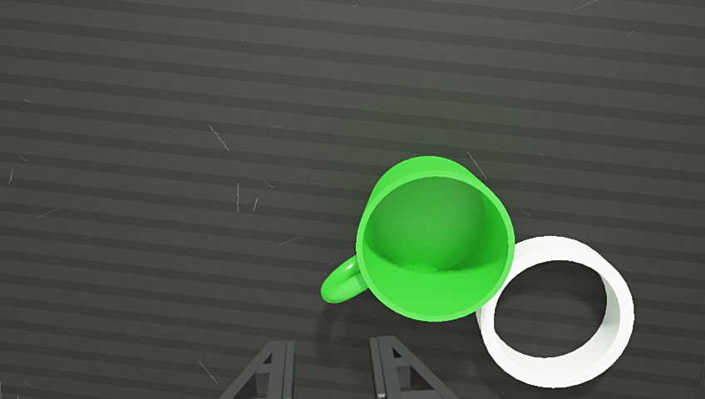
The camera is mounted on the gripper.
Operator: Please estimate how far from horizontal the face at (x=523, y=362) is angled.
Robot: 90°
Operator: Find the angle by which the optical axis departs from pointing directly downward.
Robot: 13°
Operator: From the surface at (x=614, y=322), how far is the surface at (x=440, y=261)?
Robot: 11.3 cm
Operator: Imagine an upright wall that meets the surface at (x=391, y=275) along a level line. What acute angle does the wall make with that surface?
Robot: 3°
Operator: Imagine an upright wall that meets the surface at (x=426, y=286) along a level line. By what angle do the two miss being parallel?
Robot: 3°
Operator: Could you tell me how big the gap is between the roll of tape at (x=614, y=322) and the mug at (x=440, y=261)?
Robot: 1.2 cm
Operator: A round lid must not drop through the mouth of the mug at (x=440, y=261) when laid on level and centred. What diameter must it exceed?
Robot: 7.6 cm
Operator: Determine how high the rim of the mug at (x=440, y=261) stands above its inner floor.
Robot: 6.4 cm
